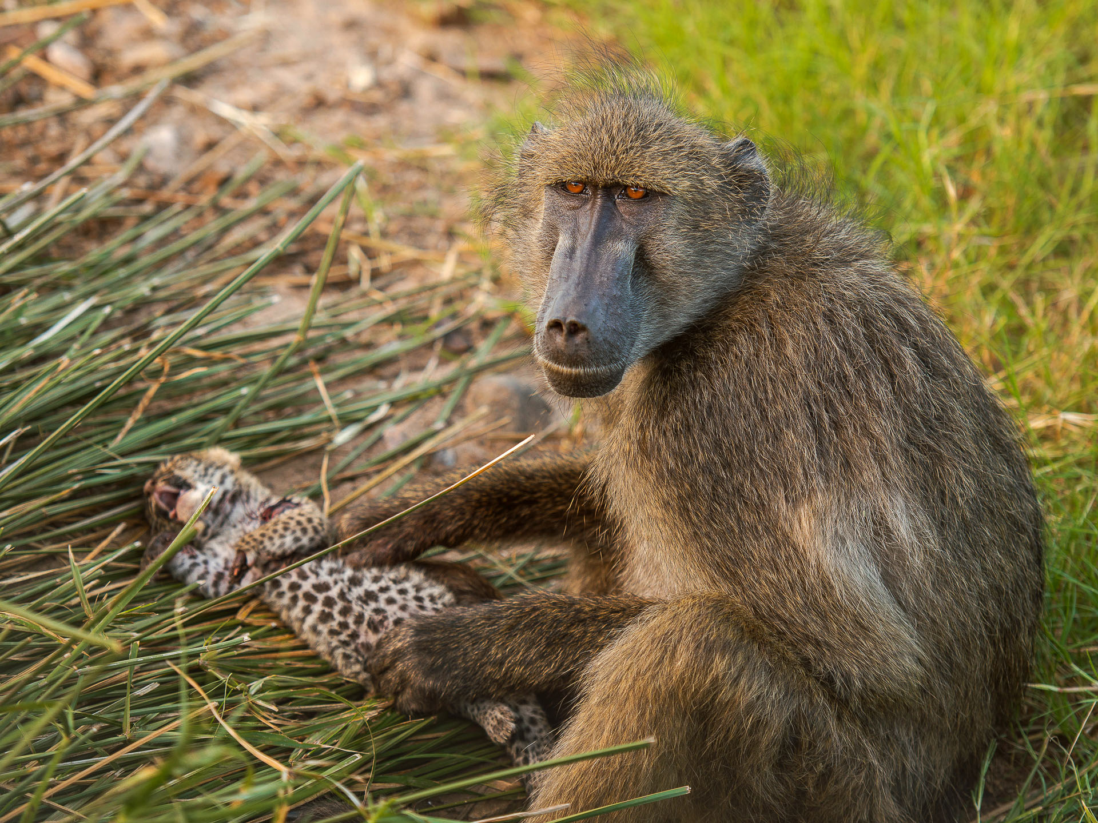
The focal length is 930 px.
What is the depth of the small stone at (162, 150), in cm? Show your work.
Edge pixels: (164, 124), (164, 175)
Physical size ≈ 25.0 cm
Apparent size = 175 − 124 = 51 px
Distance = focal length × physical size ÷ apparent size = 930 × 25.0 ÷ 51 = 455.9 cm
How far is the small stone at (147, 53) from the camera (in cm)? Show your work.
Edge pixels: (118, 63), (183, 49)
Physical size ≈ 35.4 cm
Apparent size = √((183 − 118)² + (63 − 49)²) = 66 px
Distance = focal length × physical size ÷ apparent size = 930 × 35.4 ÷ 66 = 498.8 cm
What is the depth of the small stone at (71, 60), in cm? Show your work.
Edge pixels: (47, 47), (92, 70)
Physical size ≈ 25.9 cm
Apparent size = √((92 − 47)² + (70 − 47)²) = 51 px
Distance = focal length × physical size ÷ apparent size = 930 × 25.9 ÷ 51 = 472.3 cm
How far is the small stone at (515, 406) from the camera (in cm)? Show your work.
Edge pixels: (475, 383), (549, 424)
Physical size ≈ 34.9 cm
Apparent size = √((549 − 475)² + (424 − 383)²) = 85 px
Distance = focal length × physical size ÷ apparent size = 930 × 34.9 ÷ 85 = 381.8 cm
